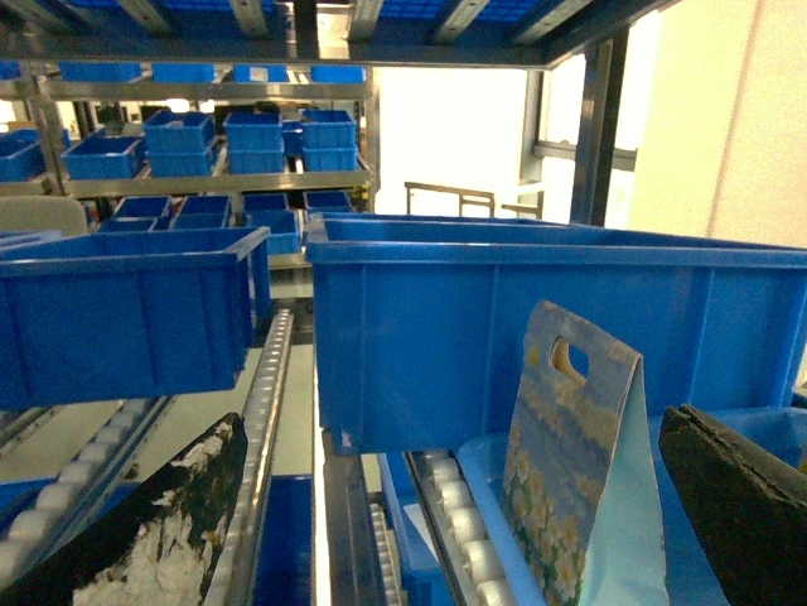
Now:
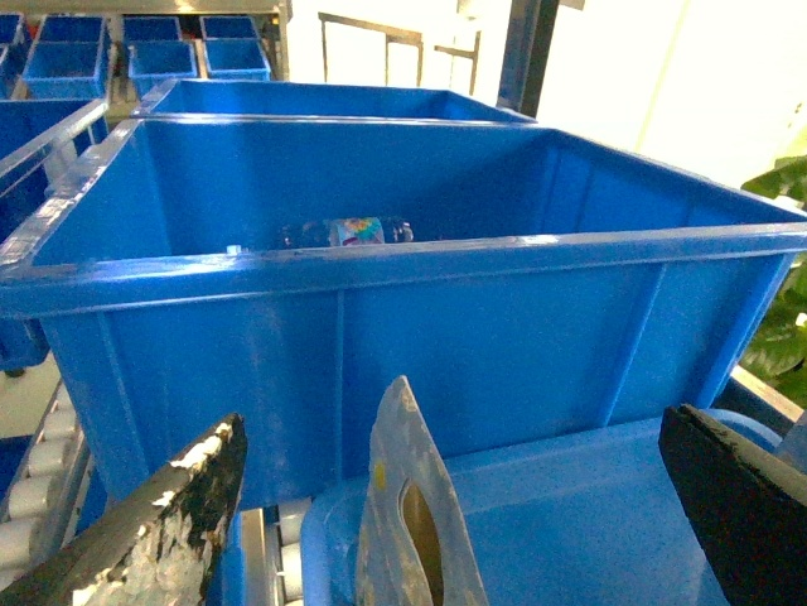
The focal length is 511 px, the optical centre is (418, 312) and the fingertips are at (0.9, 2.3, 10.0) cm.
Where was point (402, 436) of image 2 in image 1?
[549, 320]
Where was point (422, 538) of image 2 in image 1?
[569, 366]
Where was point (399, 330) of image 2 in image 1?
[530, 303]
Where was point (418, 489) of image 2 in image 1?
[564, 338]
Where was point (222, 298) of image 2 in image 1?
[429, 263]
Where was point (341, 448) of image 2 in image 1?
[486, 402]
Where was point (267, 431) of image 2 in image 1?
[436, 380]
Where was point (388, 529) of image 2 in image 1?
[542, 380]
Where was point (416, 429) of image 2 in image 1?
[559, 312]
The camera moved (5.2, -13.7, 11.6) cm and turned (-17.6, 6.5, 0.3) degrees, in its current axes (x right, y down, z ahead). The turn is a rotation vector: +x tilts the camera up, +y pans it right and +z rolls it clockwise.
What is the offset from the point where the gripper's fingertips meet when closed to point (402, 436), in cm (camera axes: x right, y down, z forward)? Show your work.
Same point in image 1: (549, 320)
Lens distortion: small
Corrected for the turn = (549, 320) rotated by (17.6, -6.5, -0.3) degrees = (492, 160)
Disparity in y = 160 - 436 = -276 px
Pixels from centre = 160 - 312 = -152 px
Depth = (focal length * move down - pixels from centre * move ahead) / disparity = (511 * (-13.7) - (-152) * 11.6) / (-276) = (-7000.7 - (-1763.2)) / (-276) = -5237.5 / (-276) = 19.0 cm
Right of the camera = (x - centre x) * depth / focal length = (402 - 418) * 19.0 / 511 = -0.6 cm
Down from the camera = (y - centre y) * depth / focal length = (436 - 312) * 19.0 / 511 = 4.6 cm
Offset = (right, down, depth) - fingertips = (-0.6, 4.6, 19.0) - (0.9, 2.3, 10.0) = (-1.5, 2.3, 9.0) cm
If I closed now, would that point be between the fingertips? no
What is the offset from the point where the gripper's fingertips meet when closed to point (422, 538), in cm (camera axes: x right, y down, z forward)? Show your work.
Same point in image 1: (569, 366)
Lens distortion: small
Corrected for the turn = (569, 366) rotated by (17.6, -6.5, -0.3) degrees = (509, 207)
Disparity in y = 207 - 538 = -331 px
Pixels from centre = 207 - 312 = -105 px
Depth = (focal length * move down - pixels from centre * move ahead) / disparity = (511 * (-13.7) - (-105) * 11.6) / (-331) = (-7000.7 - (-1218)) / (-331) = -5782.7 / (-331) = 17.5 cm
Right of the camera = (x - centre x) * depth / focal length = (422 - 418) * 17.5 / 511 = 0.1 cm
Down from the camera = (y - centre y) * depth / focal length = (538 - 312) * 17.5 / 511 = 7.7 cm
Offset = (right, down, depth) - fingertips = (0.1, 7.7, 17.5) - (0.9, 2.3, 10.0) = (-0.8, 5.4, 7.5) cm
If I closed now, would that point be between the fingertips? no
